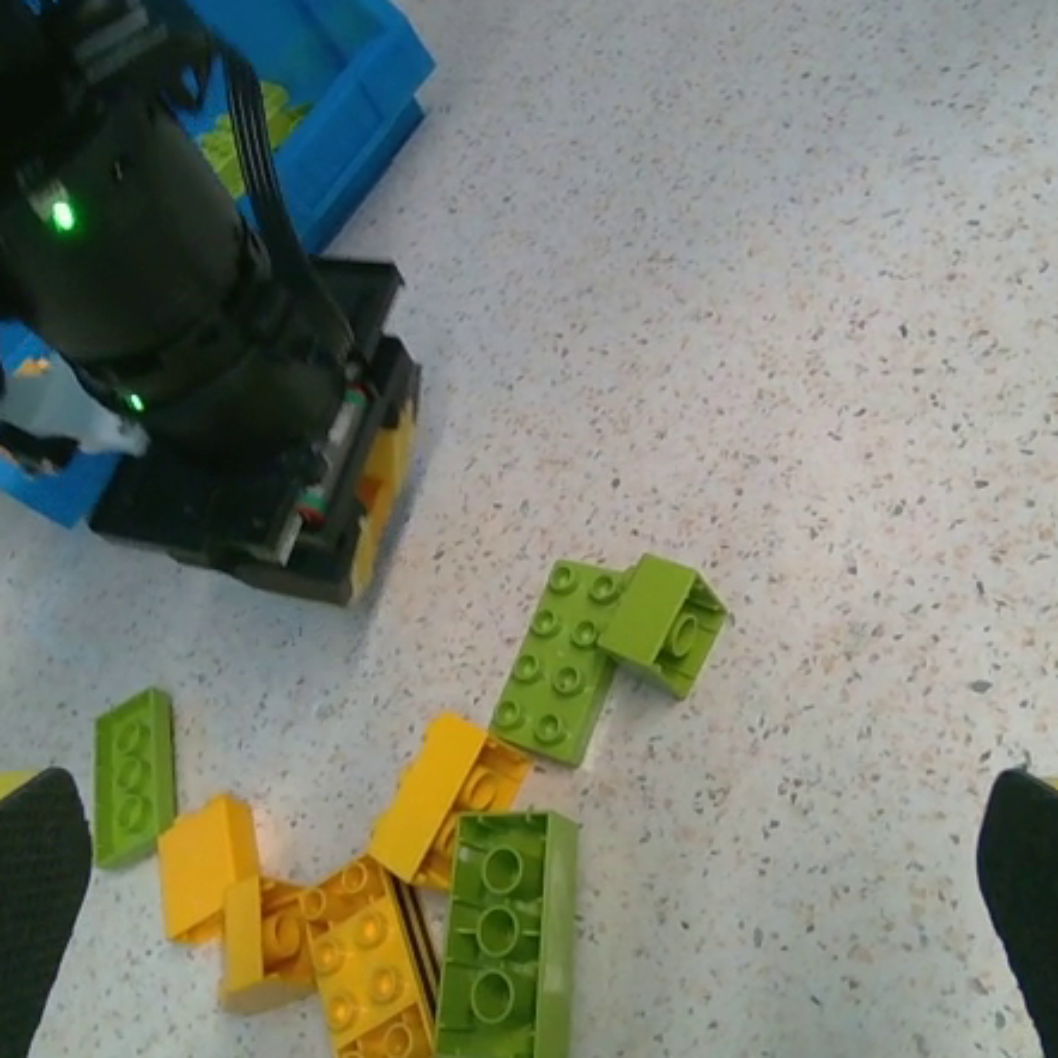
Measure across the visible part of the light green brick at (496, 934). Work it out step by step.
True size ≈ 3.6 cm
Endpoints: (447, 932), (576, 938)
Size in pixels = √((576 − 447)² + (938 − 932)²) = 129 px
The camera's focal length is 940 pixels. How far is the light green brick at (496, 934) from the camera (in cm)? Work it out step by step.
Depth = focal length × true size / size in pixels = 940 × 3.6 / 129 = 26.2 cm
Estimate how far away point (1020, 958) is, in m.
0.09
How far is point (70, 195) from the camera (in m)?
0.18
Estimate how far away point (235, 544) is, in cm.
25.3
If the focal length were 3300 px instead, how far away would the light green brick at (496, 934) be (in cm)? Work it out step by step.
Depth = focal length × true size / size in pixels = 3300 × 3.6 / 129 = 92.1 cm
